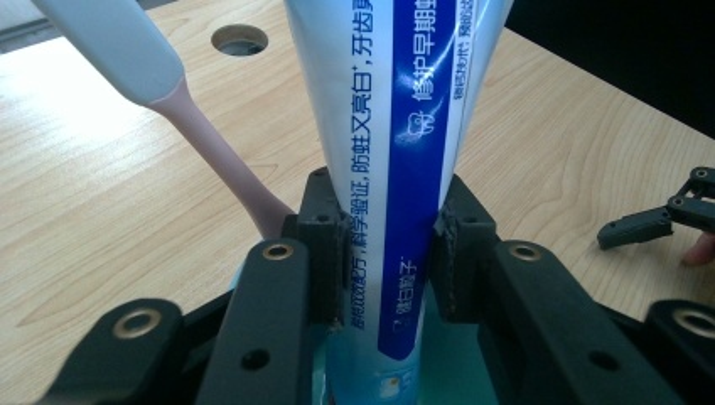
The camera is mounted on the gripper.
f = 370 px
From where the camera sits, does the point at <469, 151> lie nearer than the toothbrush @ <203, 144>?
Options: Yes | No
No
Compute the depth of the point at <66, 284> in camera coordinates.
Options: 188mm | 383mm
188mm
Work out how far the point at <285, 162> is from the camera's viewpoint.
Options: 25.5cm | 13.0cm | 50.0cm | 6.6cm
25.5cm
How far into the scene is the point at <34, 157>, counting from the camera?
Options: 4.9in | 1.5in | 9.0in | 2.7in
9.0in
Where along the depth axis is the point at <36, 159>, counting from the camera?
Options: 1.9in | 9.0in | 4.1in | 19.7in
9.0in
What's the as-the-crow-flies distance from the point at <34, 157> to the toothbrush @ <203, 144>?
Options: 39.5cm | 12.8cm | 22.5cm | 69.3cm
22.5cm
